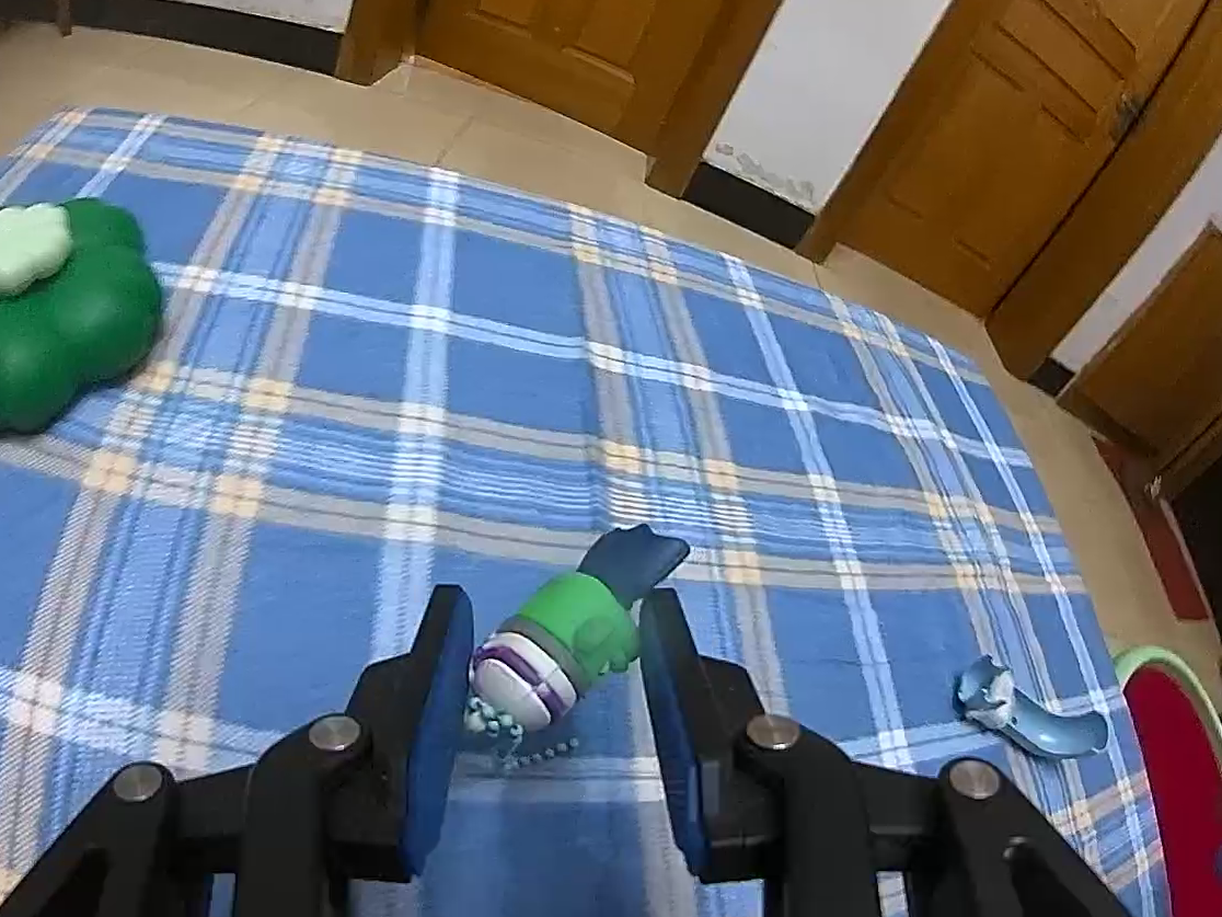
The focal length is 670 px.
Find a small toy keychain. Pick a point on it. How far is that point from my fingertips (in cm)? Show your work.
Where the fingertips would meet: at (562, 608), depth ~ 13.1 cm
Small toy keychain: at (574, 630), depth ~ 11.8 cm
Ahead = object depth - fingertip depth = 11.8 - 13.1 = -1.3 cm
Right of the fingertips ~ 0.2 cm
Down from the fingertips ~ 0.1 cm
Straight-line distance = sqrt(ahead**2 + right**2 + down**2) = sqrt((-1.3)**2 + 0.2**2 + 0.1**2) = 1.3 cm
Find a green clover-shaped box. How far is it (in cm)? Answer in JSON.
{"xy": [9, 344], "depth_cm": 13.4}
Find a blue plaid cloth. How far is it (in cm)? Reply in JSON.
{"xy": [404, 378], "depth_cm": 21.0}
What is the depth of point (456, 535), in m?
0.179
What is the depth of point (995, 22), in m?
1.313
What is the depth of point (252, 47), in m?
1.497
